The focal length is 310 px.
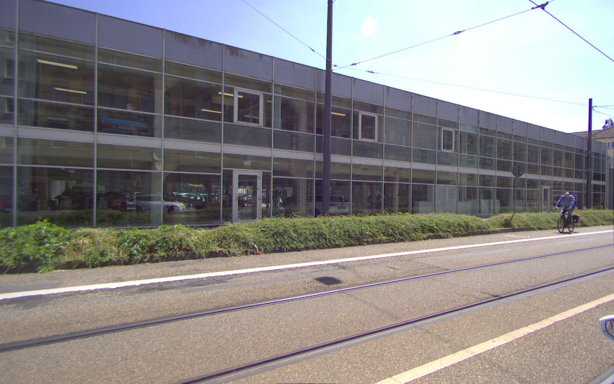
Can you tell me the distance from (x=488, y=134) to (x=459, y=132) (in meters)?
1.99

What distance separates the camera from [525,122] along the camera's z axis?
2494 cm

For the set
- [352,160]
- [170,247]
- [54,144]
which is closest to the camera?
[170,247]

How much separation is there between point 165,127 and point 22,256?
6.56m

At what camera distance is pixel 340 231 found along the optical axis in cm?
956

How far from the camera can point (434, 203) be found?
19312 mm

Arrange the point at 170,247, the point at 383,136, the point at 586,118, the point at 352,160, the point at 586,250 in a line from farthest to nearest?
the point at 586,118 → the point at 383,136 → the point at 352,160 → the point at 586,250 → the point at 170,247

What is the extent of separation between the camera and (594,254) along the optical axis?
822 centimetres

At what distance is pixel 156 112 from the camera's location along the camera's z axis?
488 inches

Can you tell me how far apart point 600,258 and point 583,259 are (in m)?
0.68

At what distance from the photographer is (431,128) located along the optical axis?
1933 centimetres

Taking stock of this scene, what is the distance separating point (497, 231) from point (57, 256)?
14886mm

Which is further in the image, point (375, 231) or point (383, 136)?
point (383, 136)

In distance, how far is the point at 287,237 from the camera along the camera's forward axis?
28.5 feet

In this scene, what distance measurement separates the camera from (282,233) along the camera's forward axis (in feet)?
28.5

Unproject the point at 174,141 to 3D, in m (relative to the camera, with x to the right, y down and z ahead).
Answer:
(-5.01, -1.88, 11.70)

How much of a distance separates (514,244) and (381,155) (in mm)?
8376

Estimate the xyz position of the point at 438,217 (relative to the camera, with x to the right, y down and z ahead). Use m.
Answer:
(5.05, 0.88, 12.30)

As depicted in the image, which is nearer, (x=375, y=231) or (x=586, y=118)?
(x=375, y=231)

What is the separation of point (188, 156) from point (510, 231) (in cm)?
1390

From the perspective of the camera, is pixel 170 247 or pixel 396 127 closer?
pixel 170 247

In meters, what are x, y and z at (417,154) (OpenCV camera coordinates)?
(6.41, -2.26, 18.65)

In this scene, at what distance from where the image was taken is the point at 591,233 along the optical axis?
1323cm
